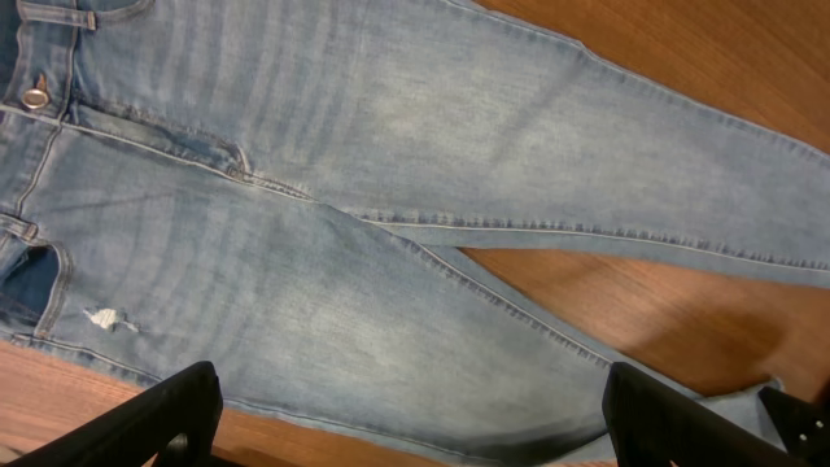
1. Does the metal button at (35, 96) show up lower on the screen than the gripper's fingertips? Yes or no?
no
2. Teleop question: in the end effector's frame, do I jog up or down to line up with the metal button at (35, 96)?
up
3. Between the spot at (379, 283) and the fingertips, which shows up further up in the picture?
the spot at (379, 283)
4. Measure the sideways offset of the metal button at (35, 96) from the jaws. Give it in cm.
left by 30.5
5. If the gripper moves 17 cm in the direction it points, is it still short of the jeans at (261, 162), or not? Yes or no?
yes
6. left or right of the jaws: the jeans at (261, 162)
left
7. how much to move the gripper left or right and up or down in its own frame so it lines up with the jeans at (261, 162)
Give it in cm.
left by 13.6 and down by 3.3
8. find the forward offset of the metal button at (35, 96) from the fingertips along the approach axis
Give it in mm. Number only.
277
